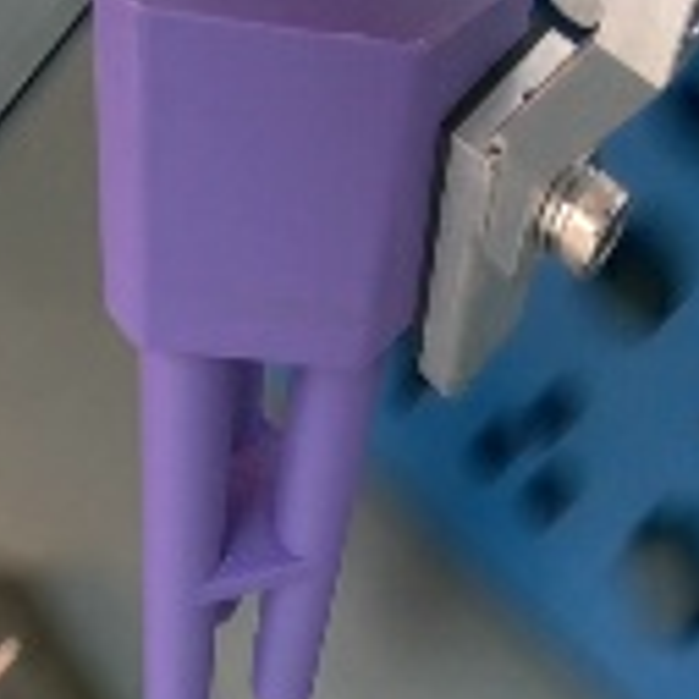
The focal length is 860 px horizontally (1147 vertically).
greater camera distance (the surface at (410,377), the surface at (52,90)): surface at (52,90)
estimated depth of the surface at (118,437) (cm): 45.0
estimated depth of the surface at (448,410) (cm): 38.0
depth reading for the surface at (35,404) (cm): 46.0
